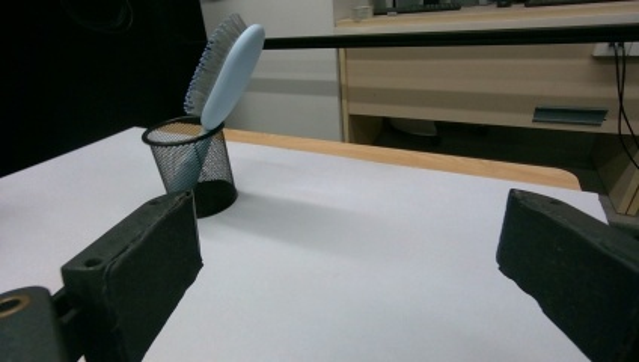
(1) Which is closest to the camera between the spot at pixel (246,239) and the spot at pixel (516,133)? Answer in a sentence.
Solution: That's the spot at pixel (246,239).
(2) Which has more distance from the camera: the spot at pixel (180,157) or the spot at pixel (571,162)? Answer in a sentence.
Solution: The spot at pixel (571,162) is further away.
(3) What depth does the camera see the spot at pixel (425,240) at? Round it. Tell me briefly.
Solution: Close to 31 cm.
